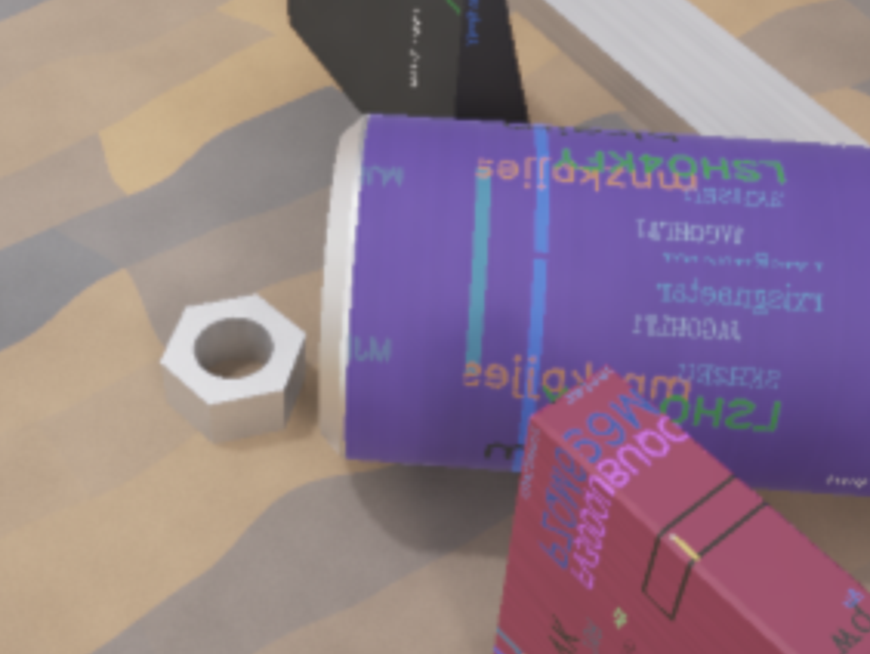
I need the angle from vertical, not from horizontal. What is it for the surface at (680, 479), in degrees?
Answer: 90°
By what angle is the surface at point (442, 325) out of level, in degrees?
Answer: 52°
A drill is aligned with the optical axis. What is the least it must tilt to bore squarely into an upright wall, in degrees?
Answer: 50°
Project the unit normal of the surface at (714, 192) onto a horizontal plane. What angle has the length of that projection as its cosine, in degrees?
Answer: 87°
